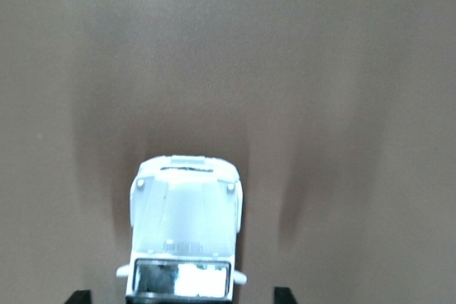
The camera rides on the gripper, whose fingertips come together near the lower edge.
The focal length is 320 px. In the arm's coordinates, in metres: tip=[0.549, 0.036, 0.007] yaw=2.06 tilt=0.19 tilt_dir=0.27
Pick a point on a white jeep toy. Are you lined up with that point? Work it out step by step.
White jeep toy: pixel (185, 214)
Where the gripper would land: (184, 297)
Error right in the picture ≈ 0.004 m
Error up in the picture ≈ 0.051 m
Picture right, in the arm's axes = (cos(yaw), sin(yaw)) = (cos(2.06), sin(2.06)) = (-0.470, 0.883)
Picture up, in the arm's axes = (-sin(yaw), cos(yaw)) = (-0.883, -0.470)
Move = error right · picture right + error up · picture up = 0.004 · (-0.470, 0.883) + 0.051 · (-0.883, -0.470) = (-0.047, -0.020) m
Goal = tip + move = (0.549, 0.036) + (-0.047, -0.020) = (0.502, 0.016) m
Length of the move = √((-0.047)² + (-0.020)²) = 0.051 m
Lined up (within 0.02 m)? 0.051 ≥ 0.02, so no
